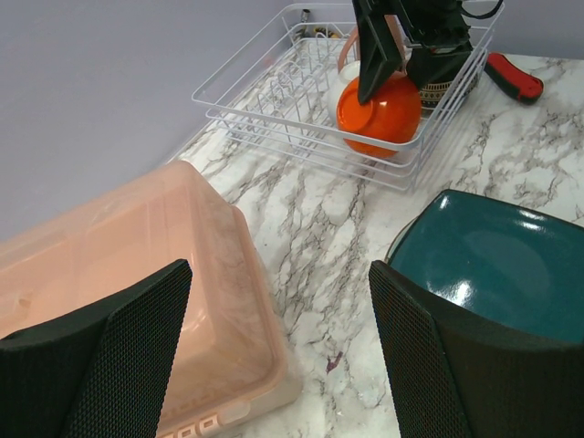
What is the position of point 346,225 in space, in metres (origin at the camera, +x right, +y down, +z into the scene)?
(0.072, 0.003, 0.495)

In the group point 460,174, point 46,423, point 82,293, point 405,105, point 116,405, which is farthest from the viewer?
point 460,174

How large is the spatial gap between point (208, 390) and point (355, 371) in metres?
0.175

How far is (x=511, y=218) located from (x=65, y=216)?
45.7 cm

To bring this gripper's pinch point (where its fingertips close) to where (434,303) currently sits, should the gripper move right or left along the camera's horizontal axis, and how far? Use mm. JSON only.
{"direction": "right", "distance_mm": 45}

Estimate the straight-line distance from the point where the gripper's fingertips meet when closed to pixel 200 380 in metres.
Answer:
0.158

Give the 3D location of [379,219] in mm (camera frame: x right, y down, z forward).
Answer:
(115, -5, 485)

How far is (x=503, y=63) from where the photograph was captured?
0.563 metres

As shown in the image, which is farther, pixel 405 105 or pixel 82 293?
pixel 405 105

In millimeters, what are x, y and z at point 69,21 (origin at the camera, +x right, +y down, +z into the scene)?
(-336, -302, 528)

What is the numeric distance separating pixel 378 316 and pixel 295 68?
2.466 feet

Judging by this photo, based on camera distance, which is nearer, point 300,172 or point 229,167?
point 300,172

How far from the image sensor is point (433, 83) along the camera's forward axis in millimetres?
511

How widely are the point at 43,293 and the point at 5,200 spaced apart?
368 millimetres

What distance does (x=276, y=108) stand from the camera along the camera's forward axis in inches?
28.21

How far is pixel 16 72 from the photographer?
50.4 centimetres

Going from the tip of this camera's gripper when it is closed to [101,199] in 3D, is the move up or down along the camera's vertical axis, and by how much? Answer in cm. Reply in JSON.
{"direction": "up", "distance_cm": 4.2}

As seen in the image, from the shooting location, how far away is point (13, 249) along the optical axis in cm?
33.2

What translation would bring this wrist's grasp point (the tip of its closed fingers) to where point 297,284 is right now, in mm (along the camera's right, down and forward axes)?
(11, 60, 315)

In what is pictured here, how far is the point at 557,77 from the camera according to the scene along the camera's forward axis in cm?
53.7

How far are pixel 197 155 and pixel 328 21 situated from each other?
43.9 centimetres

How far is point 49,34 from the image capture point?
51.7 cm

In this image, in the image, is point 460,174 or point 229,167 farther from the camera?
point 229,167

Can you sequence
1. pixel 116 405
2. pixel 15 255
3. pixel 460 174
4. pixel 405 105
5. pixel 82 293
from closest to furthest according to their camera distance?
pixel 116 405 < pixel 82 293 < pixel 15 255 < pixel 405 105 < pixel 460 174

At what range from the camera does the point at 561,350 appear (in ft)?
0.138

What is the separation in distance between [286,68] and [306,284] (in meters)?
0.541

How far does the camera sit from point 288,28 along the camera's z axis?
843 mm
